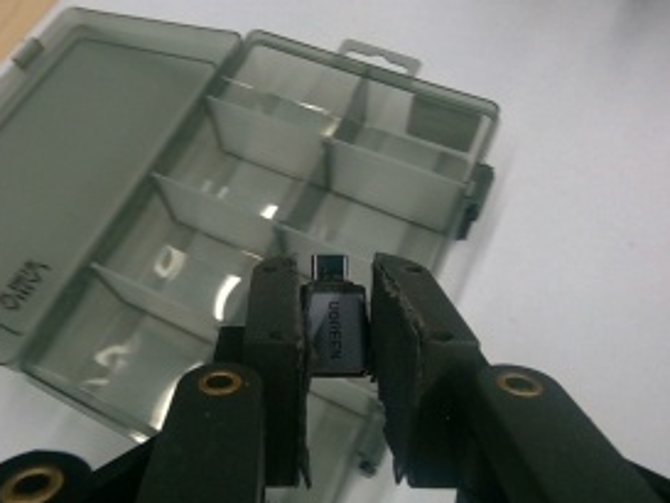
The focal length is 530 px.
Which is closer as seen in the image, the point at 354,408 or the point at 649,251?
the point at 354,408

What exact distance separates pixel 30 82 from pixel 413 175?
9.34 inches

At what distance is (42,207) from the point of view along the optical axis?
0.875 feet

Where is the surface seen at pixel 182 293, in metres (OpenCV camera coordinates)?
(-0.073, 0.020, 0.251)

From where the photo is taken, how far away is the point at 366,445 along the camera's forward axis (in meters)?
0.191

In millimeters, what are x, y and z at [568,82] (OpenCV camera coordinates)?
(132, -96, 316)

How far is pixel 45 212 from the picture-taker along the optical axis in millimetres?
265

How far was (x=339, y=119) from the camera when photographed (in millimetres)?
250

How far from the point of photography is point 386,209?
269 millimetres

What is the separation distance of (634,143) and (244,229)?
0.212 m

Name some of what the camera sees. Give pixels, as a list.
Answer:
- small dark USB adapter (335, 325)

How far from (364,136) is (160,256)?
0.125 metres

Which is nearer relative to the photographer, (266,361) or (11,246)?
(266,361)

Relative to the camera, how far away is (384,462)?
220mm

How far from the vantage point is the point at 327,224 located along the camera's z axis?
26.7cm

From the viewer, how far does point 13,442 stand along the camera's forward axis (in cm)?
22.0

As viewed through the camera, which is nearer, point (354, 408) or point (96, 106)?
point (354, 408)

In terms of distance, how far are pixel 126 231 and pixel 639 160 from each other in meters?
0.261
